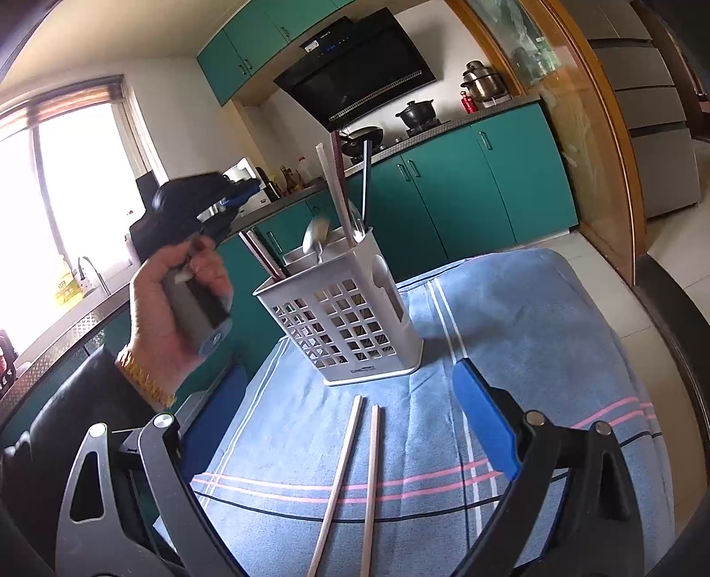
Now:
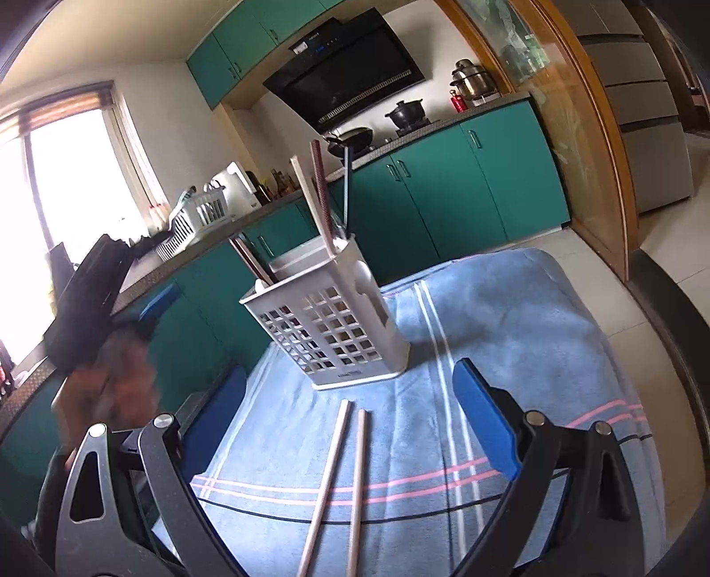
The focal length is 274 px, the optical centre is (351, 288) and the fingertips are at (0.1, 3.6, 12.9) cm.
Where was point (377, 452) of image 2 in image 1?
[392, 448]
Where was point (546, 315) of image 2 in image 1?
[560, 313]
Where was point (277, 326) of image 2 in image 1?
[290, 319]
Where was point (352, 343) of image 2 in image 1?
[367, 337]
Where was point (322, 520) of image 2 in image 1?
[334, 518]
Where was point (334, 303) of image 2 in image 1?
[352, 296]
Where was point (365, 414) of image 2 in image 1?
[378, 411]
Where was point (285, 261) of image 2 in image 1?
[300, 254]
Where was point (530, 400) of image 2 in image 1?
[546, 396]
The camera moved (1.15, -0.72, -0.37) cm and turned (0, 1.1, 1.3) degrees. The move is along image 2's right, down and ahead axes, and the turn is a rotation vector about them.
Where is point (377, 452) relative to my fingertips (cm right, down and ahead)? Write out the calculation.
In image 1: (392, 448)
Lens distortion: too large to triangulate
Estimated depth: about 22.1 cm
Right of the camera: about 2.5 cm
Down from the camera: about 15.2 cm
From the fingertips = (right, down, depth) - fingertips = (2.5, 15.2, 22.1) - (0.1, 3.6, 12.9) = (2.4, 11.6, 9.2) cm
Between the fingers? no
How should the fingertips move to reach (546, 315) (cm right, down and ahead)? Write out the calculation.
In image 1: (560, 313)
Lens distortion: too large to triangulate
Estimated depth: about 23.9 cm
Right of the camera: about 21.0 cm
Down from the camera: about 3.0 cm
From the fingertips = (right, down, depth) - fingertips = (21.0, 3.0, 23.9) - (0.1, 3.6, 12.9) = (20.9, -0.6, 11.0) cm
Between the fingers? no
